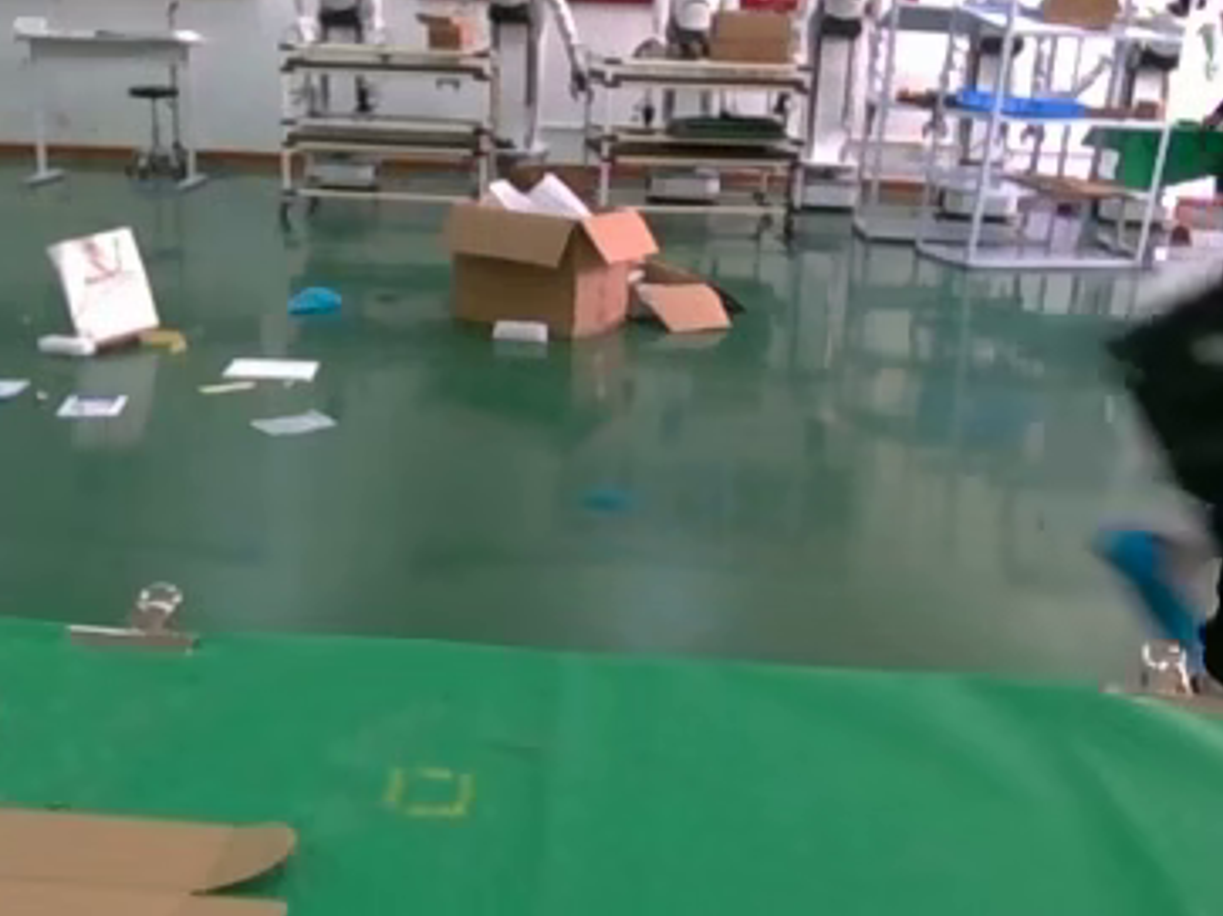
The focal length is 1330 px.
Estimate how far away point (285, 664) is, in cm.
74.4
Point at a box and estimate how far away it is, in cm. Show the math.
Location: (525, 261)
Opposite edges: (454, 263), (630, 276)
Apparent span = √((630 - 454)² + (276 - 263)²) = 176 px
Actual span ≈ 58.6 cm
Distance = focal length × actual span / apparent span = 1330 × 58.6 / 176 = 442.8 cm
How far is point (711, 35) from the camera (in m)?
6.401
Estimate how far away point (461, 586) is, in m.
2.702
